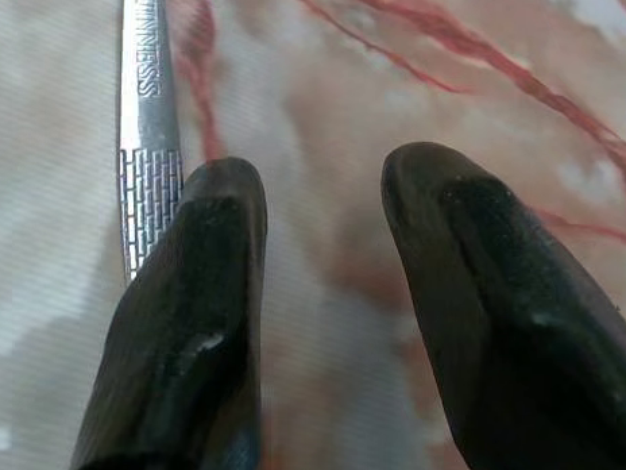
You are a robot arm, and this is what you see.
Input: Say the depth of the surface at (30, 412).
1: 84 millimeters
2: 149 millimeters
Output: 1
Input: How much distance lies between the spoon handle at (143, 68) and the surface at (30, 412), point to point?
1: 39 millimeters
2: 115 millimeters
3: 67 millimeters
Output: 3
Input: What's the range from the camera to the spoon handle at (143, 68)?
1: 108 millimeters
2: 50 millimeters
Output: 1
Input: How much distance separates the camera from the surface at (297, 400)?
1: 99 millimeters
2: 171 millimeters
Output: 1
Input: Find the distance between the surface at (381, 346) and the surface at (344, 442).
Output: 19 millimeters
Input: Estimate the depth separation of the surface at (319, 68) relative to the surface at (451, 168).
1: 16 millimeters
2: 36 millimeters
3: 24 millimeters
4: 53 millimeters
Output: 2
